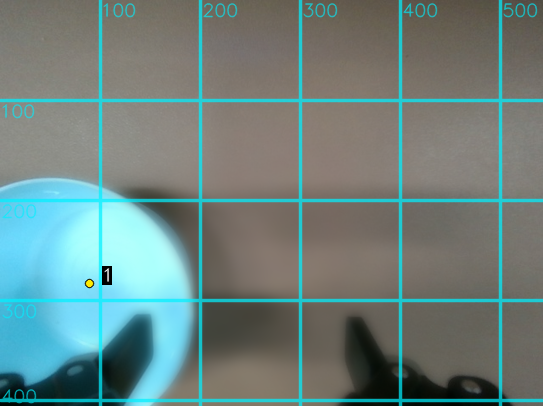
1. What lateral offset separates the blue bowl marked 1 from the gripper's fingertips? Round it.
left: 9 cm
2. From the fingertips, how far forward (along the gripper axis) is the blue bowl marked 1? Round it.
2 cm
